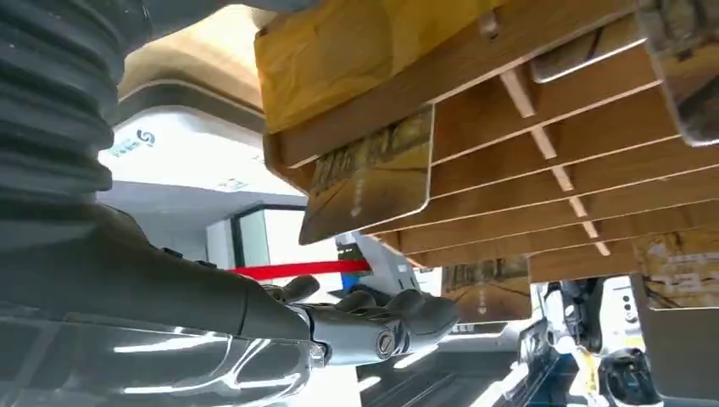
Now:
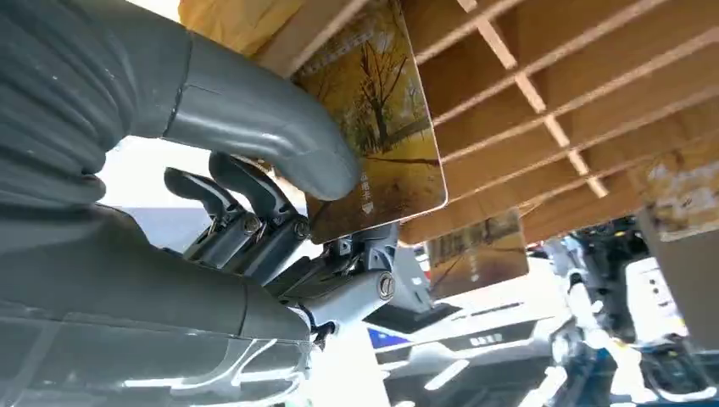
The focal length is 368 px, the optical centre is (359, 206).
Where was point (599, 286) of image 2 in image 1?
[576, 295]
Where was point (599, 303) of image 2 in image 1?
[570, 309]
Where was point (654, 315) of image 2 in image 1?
[622, 329]
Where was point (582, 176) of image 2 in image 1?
[591, 239]
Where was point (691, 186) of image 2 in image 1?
[684, 269]
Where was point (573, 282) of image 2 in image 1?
[551, 289]
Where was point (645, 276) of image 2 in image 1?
[620, 293]
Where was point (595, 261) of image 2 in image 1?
hidden
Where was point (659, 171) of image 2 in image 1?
[659, 248]
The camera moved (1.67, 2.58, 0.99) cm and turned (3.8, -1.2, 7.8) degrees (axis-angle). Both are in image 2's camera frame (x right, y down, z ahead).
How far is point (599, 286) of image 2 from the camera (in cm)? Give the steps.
In image 1: (576, 295)
Lens distortion: small
Without the rotation = (576, 295) rotated by (-3.8, 1.2, -7.8) degrees = (602, 291)
Shift in y = 291 − 286 = 5 px, too small to triangulate
Depth by eye ≈ 180.9 cm
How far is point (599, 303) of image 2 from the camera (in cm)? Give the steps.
In image 1: (570, 309)
Lens distortion: small
Without the rotation = (570, 309) rotated by (-3.8, 1.2, -7.8) degrees = (599, 306)
Shift in y = 306 − 303 = 3 px, too small to triangulate
Depth by eye ≈ 179.7 cm
